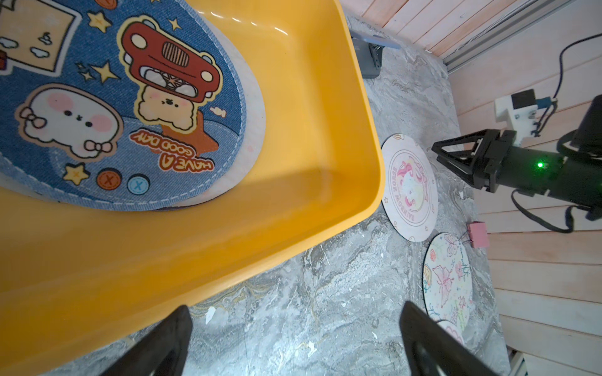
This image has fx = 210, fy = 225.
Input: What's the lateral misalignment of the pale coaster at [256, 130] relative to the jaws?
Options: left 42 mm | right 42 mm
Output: left 42 mm
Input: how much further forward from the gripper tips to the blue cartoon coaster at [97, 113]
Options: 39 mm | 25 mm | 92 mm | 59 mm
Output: 92 mm
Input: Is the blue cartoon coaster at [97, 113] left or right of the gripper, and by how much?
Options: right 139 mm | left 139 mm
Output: left 139 mm
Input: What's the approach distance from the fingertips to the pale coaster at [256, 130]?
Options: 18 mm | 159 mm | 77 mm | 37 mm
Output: 159 mm
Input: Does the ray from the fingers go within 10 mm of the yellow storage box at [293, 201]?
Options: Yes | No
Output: No
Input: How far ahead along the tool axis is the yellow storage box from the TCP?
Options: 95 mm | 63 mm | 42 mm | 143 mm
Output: 143 mm
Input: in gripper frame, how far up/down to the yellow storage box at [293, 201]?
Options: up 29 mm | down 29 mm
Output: down 29 mm
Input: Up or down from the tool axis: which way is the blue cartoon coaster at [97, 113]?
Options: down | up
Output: up
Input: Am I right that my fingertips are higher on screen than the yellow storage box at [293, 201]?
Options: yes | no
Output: no
